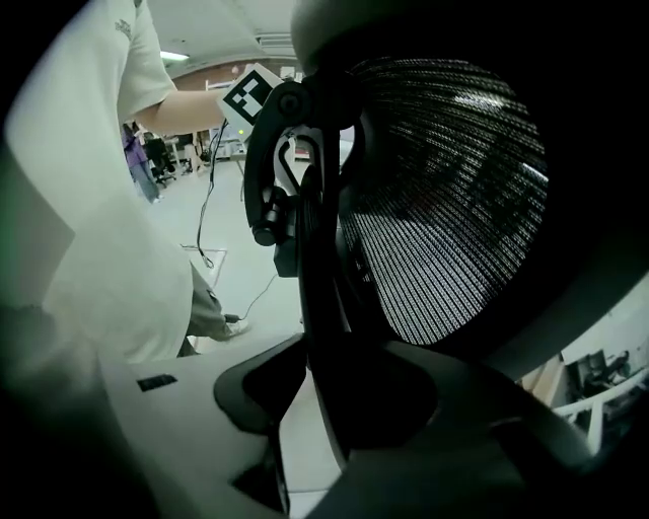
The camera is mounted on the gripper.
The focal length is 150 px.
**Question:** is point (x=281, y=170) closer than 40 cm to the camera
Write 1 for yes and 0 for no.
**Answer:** 1

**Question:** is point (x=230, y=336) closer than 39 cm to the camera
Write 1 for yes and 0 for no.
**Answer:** 0

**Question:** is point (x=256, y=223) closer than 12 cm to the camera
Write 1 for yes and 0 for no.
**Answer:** 0

